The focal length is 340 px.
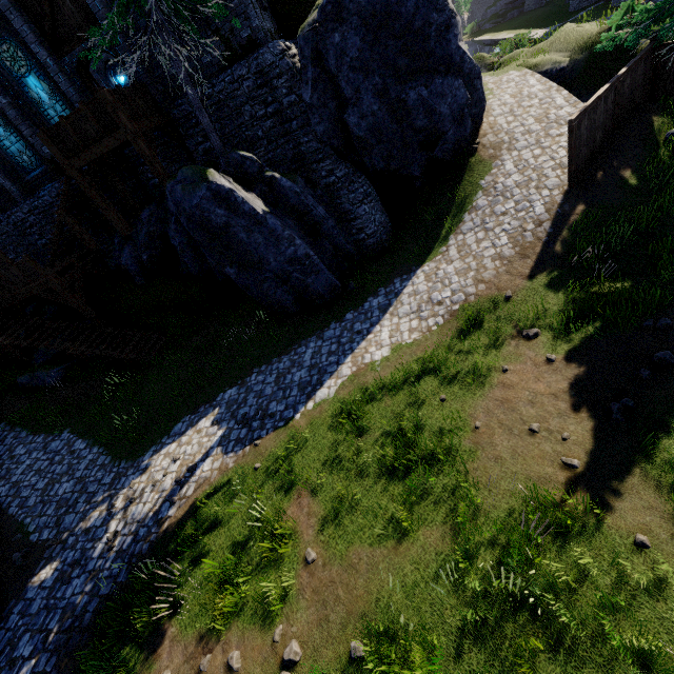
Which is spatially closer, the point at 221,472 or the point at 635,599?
the point at 635,599

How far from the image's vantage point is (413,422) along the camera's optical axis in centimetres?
807

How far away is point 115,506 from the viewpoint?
10.1 meters

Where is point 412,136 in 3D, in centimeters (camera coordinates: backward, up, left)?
(-1245, 741, -278)

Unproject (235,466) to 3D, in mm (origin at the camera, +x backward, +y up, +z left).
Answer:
(-9336, -3574, 2815)

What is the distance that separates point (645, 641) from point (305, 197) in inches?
531

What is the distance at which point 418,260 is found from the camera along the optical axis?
41.8ft

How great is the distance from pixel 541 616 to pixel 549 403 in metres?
3.76

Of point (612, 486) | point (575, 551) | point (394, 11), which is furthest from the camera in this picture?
point (394, 11)

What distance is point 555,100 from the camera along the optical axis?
13.5 meters

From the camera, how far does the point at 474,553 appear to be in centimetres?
575

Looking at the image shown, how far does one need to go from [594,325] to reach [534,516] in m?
4.90

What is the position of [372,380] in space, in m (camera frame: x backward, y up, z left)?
(-9.60, -1.25, -1.01)

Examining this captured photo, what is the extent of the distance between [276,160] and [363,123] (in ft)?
13.6

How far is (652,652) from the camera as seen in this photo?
4113 mm

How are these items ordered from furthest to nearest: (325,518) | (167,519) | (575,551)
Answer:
(167,519) > (325,518) > (575,551)

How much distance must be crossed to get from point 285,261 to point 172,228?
21.5ft

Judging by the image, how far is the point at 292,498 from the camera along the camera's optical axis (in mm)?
7895

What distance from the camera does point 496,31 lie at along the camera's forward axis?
47969mm

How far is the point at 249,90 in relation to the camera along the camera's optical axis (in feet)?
42.2

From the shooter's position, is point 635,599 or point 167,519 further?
point 167,519

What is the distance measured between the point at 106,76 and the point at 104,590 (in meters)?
29.3

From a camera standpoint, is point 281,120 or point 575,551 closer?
point 575,551
